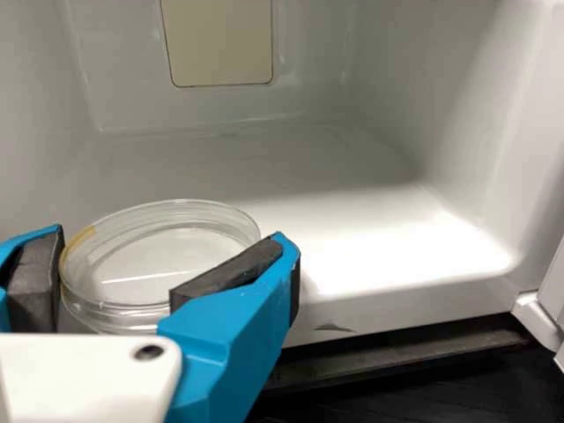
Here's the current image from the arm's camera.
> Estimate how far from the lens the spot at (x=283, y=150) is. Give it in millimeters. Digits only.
424
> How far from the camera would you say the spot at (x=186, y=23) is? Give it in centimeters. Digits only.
38.9
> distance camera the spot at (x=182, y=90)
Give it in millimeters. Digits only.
425
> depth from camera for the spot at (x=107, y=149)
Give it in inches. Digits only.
16.2
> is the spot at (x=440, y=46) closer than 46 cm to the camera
Yes.
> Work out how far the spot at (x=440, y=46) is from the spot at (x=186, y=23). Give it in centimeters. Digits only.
23.7
